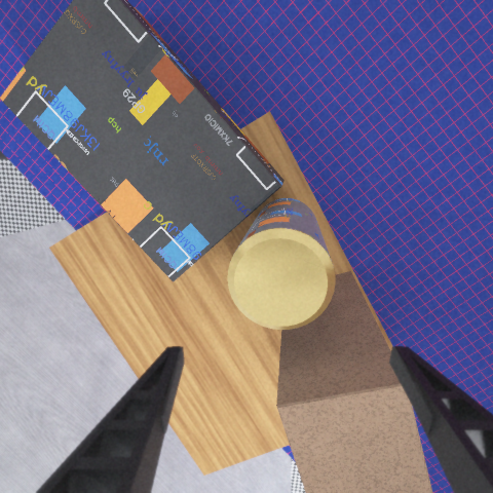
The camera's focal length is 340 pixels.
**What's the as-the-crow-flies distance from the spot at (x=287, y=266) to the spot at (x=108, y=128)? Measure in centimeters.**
15 cm.

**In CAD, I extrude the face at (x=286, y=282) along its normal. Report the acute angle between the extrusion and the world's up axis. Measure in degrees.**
0 deg.

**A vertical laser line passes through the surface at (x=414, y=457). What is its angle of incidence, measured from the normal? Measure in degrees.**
0 deg.

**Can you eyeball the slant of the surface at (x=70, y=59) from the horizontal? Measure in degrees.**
0 deg.

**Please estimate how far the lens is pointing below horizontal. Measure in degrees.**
74 deg.

